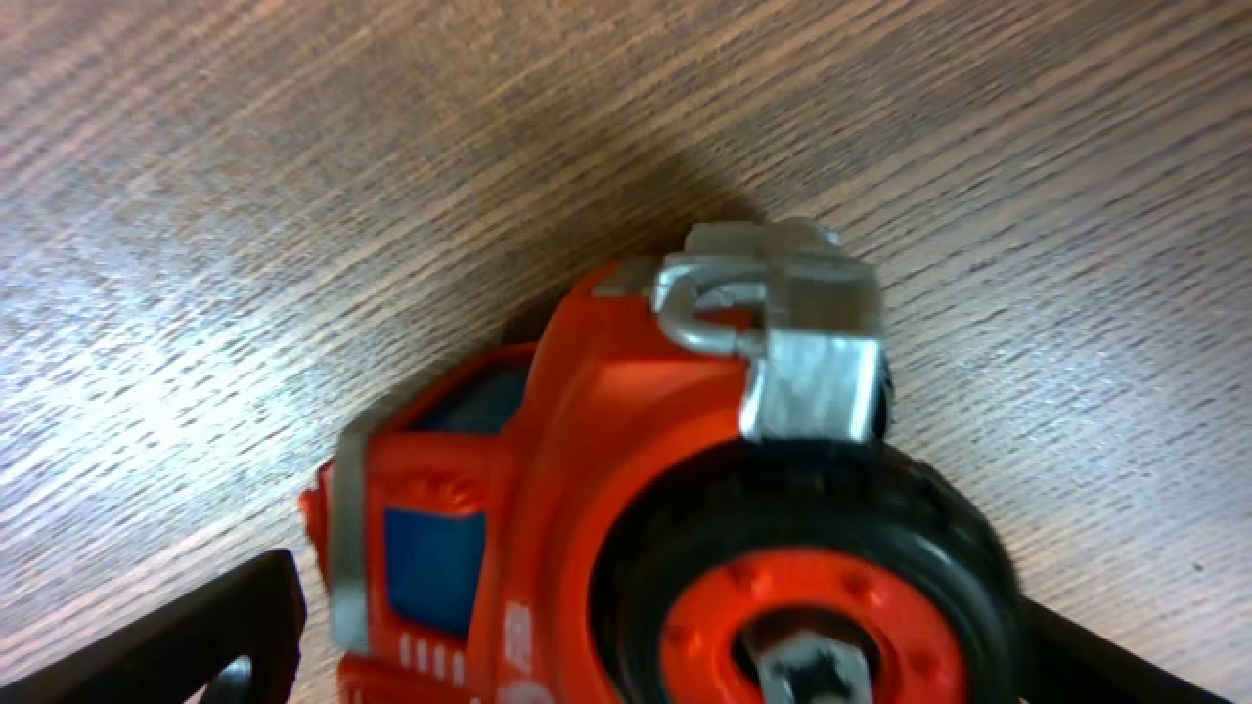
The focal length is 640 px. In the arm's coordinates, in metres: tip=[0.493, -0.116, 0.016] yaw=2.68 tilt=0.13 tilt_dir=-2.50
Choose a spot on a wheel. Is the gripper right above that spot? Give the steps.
Wheel: pixel (824, 530)
Going straight down, the gripper lands at: (612, 501)
Offset right in the image ≈ 0.013 m
Offset up in the image ≈ 0.035 m (as if seen from straight overhead; perspective puts the point's pixel below the landing spot)
Image right, in the arm's axes = (cos(yaw), sin(yaw)) = (cos(2.68), sin(2.68)) = (-0.895, 0.445)
Image up, in the arm's axes = (-sin(yaw), cos(yaw)) = (-0.445, -0.895)
Move = offset right × image right + offset up × image up = 0.013 × (-0.895, 0.445) + 0.035 × (-0.445, -0.895) = (-0.027, -0.026) m
New position = tip + move = (0.493, -0.116) + (-0.027, -0.026) = (0.466, -0.142) m
Length of the move = √((-0.027)² + (-0.026)²) = 0.037 m
Lined up (within 0.02 m)? 0.037 ≥ 0.02, so no
